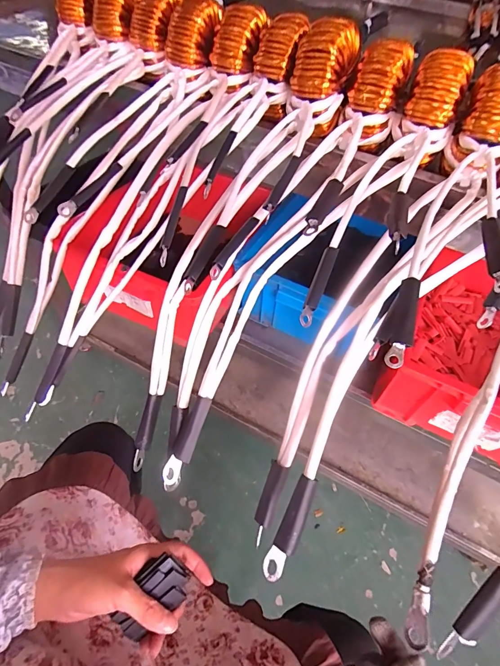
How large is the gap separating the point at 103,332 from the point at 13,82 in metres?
0.790

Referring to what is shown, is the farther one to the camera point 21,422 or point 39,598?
point 21,422

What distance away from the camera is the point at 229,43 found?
370 millimetres

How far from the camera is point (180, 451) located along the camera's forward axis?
1.049ft

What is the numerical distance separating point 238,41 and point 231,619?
70.9 centimetres

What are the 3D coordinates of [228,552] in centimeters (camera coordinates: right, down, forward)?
(-6.0, 60.8, 98.9)

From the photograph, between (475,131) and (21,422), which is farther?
(21,422)

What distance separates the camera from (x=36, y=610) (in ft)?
1.044

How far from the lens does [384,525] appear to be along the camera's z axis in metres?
1.033

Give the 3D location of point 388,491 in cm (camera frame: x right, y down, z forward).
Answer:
(37.6, 42.9, 96.6)

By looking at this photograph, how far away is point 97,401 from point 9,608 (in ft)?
3.207

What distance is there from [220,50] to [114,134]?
14.4cm

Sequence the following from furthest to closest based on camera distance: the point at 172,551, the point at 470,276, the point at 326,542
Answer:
the point at 326,542, the point at 470,276, the point at 172,551

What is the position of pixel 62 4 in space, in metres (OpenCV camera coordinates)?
(-0.231, -0.405, 0.440)

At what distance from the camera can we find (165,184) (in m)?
0.379

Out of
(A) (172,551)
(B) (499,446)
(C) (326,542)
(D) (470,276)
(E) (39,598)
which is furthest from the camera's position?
(C) (326,542)

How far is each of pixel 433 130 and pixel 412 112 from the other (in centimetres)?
2.6

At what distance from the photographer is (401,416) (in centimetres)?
61.3

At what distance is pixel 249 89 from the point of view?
1.176 feet

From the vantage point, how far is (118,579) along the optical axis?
1.074ft

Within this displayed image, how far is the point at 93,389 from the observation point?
1.235m

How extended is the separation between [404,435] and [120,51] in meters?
1.070

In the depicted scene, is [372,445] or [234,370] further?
[234,370]
